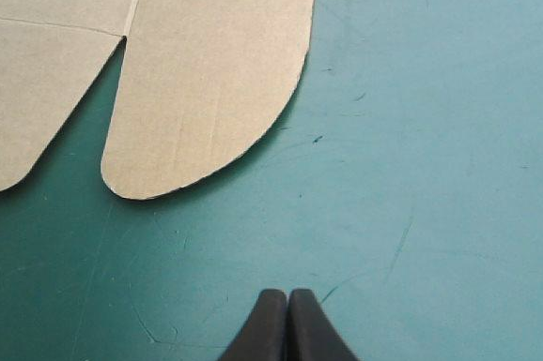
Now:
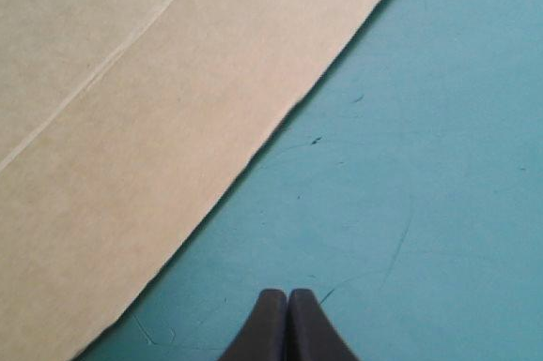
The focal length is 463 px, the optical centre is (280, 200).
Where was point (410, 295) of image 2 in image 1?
[411, 294]
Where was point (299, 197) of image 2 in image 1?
[300, 195]
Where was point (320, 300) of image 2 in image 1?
[321, 299]
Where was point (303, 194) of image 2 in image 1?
[305, 193]
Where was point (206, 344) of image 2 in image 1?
[207, 342]
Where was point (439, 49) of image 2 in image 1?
[440, 47]
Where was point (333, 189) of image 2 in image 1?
[334, 188]
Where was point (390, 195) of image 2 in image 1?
[391, 194]
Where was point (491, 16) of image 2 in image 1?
[493, 15]
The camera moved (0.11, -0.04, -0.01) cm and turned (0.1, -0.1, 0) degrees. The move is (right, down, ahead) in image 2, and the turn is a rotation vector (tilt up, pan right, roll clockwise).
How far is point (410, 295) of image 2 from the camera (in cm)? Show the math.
In image 1: (411, 294)
Lens distortion: small
Corrected for the turn = (411, 294) rotated by (-0.1, 0.1, 0) degrees = (412, 295)
Disparity in x = 412 - 410 = 2 px, too small to triangulate
Estimated depth ≈ 20.5 cm
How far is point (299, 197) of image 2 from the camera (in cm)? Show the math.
In image 1: (300, 195)
Lens distortion: small
Corrected for the turn = (300, 195) rotated by (-0.1, 0.1, 0) degrees = (301, 196)
Disparity in x = 301 - 299 = 2 px, too small to triangulate
Estimated depth ≈ 21.7 cm
